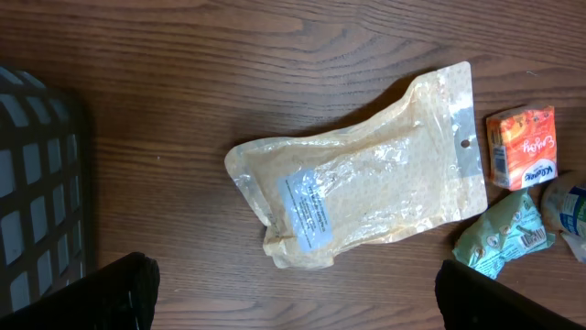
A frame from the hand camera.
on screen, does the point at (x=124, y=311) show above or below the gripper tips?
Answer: below
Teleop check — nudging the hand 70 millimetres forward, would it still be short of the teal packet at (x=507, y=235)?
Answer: yes
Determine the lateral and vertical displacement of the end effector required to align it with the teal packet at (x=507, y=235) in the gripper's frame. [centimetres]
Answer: right by 21.1 centimetres; down by 11.7 centimetres
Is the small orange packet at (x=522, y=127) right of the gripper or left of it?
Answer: right
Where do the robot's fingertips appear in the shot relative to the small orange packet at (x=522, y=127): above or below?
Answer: below
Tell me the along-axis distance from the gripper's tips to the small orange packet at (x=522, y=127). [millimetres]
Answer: about 194 millimetres
